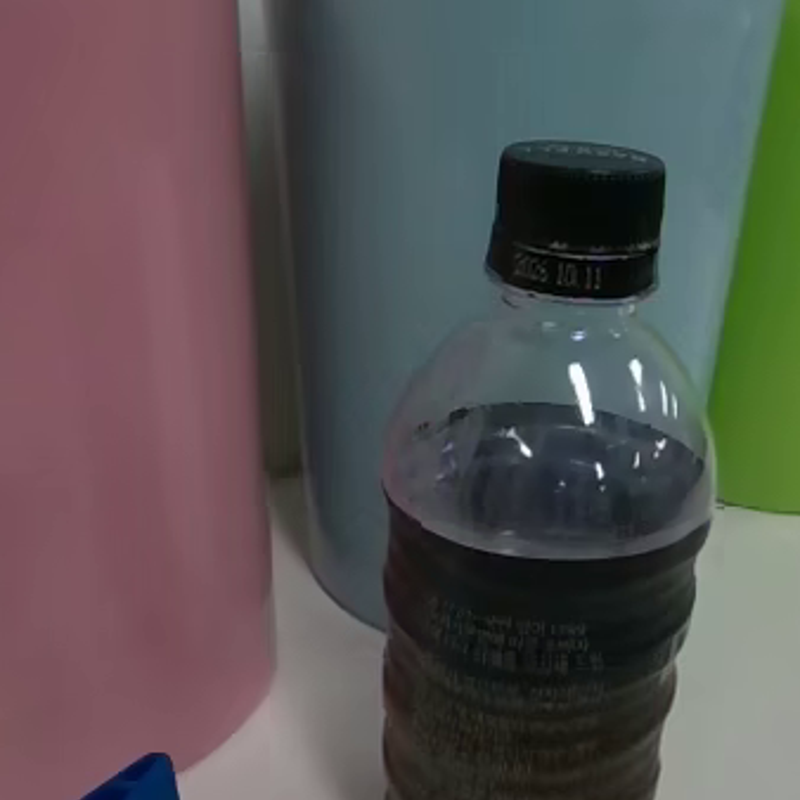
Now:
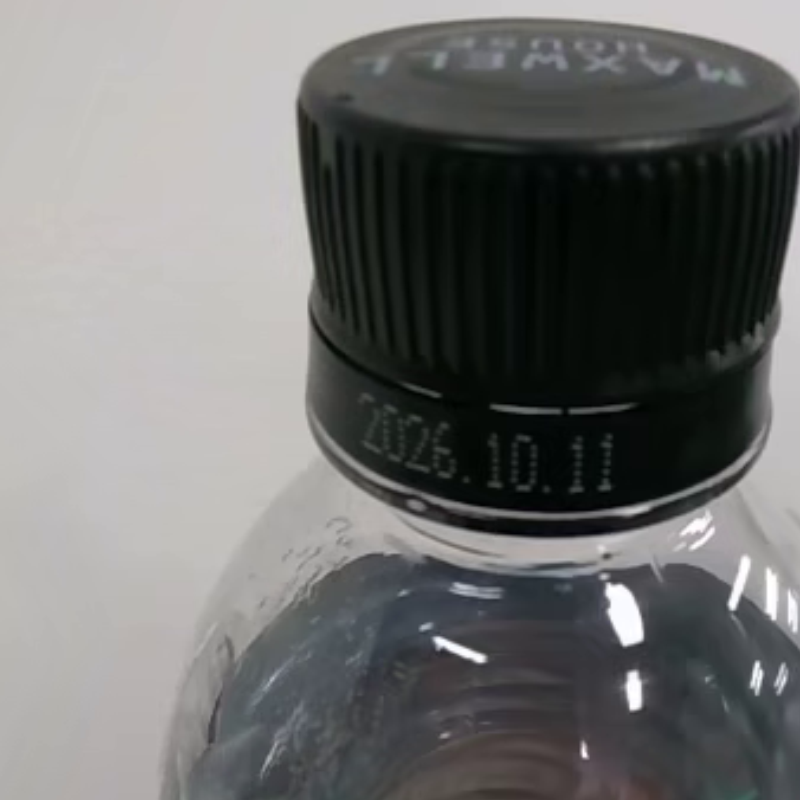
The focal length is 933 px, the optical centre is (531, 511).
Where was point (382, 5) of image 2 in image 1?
out of view
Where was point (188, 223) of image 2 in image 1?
out of view
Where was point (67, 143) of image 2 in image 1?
out of view
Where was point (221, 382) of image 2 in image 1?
out of view
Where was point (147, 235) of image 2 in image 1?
out of view
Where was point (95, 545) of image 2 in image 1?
out of view
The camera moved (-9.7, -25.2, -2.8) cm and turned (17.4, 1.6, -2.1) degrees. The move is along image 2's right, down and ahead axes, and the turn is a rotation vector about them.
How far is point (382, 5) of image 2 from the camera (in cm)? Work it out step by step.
In image 1: out of view, so can't triangulate
Depth ≈ 33.9 cm
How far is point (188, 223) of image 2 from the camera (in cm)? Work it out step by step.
In image 1: out of view, so can't triangulate
Depth ≈ 32.0 cm
